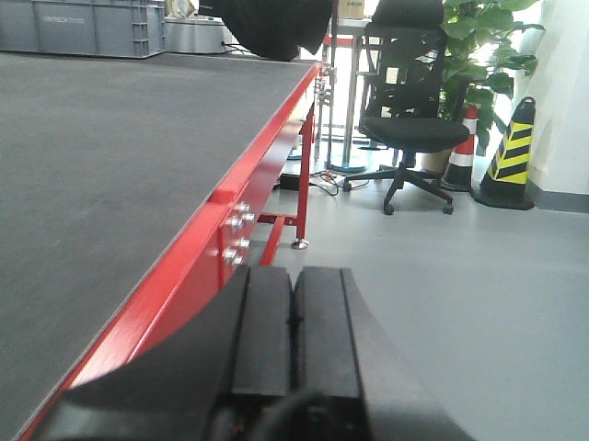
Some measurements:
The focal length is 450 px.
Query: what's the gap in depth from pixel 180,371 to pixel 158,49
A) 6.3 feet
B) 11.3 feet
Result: A
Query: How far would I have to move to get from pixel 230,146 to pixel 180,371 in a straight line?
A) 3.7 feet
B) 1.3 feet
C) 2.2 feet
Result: C
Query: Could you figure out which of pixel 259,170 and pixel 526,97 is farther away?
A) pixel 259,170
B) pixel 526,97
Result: B
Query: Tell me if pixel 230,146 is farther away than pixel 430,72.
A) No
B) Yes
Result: A
